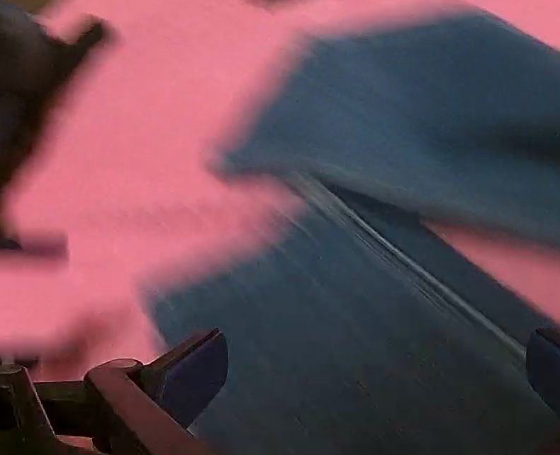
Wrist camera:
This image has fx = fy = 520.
the jeans at (516, 142) depth estimate:
22.3 centimetres
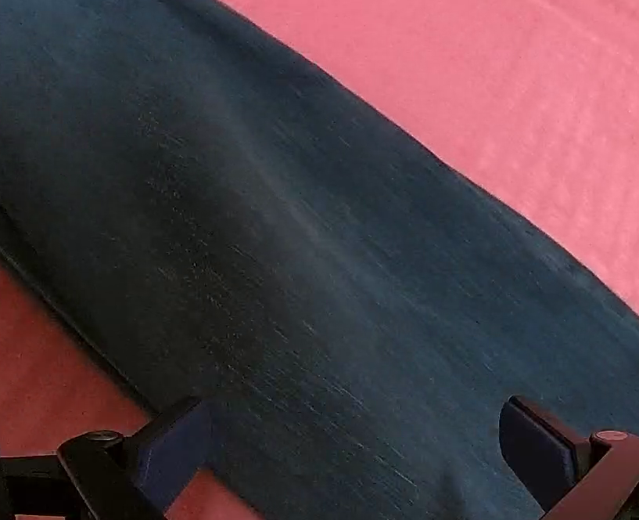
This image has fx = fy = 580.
point (244, 43) depth estimate:
22.6 centimetres
